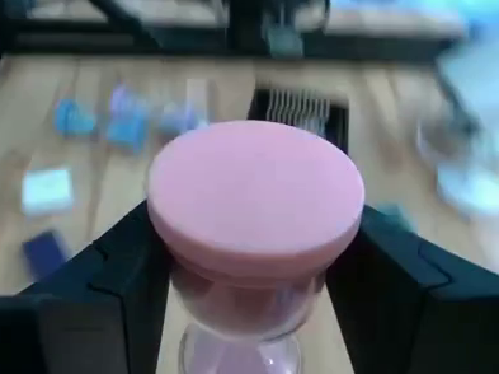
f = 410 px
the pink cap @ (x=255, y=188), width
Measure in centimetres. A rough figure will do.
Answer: roughly 4 cm
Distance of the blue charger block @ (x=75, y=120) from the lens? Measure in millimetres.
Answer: roughly 492 mm
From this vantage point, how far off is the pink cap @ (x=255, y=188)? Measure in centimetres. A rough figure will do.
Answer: roughly 8 cm
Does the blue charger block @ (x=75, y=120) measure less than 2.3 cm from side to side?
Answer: no
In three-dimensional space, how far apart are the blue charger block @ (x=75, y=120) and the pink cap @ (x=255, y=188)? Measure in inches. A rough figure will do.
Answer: roughly 18 in
